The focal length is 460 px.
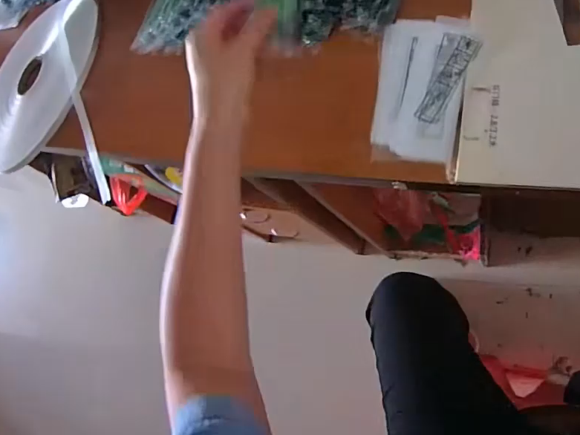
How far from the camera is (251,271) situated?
3.661 ft

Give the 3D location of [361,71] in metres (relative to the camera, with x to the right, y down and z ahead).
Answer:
(0.077, -0.161, 0.480)

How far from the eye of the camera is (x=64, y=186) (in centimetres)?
126.6

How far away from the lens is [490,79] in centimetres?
40.3

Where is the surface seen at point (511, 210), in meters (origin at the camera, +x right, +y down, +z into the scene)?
(0.529, -0.006, 1.010)

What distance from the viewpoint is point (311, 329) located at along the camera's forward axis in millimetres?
1078

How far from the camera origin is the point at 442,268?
1094mm

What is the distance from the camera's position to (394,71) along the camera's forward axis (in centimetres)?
44.9

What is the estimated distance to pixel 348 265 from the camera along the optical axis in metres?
1.20

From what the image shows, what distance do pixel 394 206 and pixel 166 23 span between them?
558mm

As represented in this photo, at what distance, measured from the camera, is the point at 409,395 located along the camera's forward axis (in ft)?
1.82

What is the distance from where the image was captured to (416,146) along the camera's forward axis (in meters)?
0.42

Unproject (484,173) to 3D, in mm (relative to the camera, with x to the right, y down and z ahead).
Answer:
(175, -38, 383)
